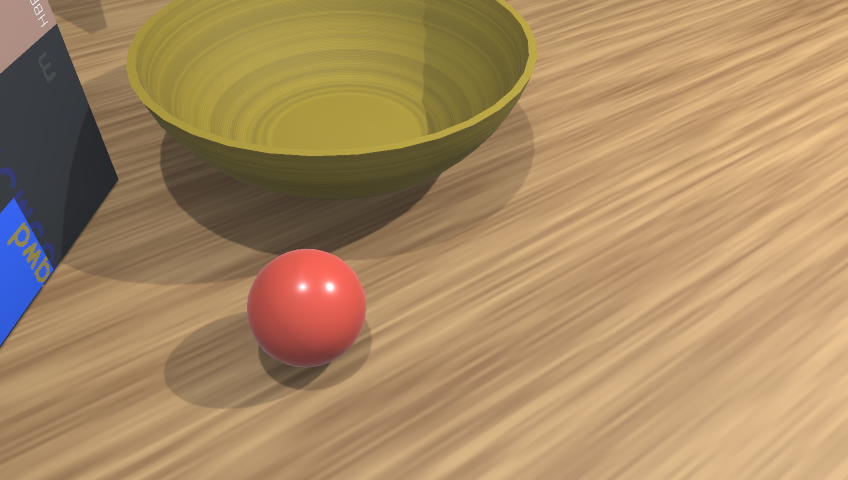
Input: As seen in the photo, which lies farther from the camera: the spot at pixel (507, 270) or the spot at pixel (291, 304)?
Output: The spot at pixel (507, 270)
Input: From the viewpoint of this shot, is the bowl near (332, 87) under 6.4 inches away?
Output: Nope
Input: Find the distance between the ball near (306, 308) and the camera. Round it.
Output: About 7 inches
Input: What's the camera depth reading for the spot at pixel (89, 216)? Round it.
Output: About 9 inches
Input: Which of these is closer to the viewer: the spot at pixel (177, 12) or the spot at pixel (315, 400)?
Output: The spot at pixel (315, 400)
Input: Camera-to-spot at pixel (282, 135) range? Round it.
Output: About 11 inches
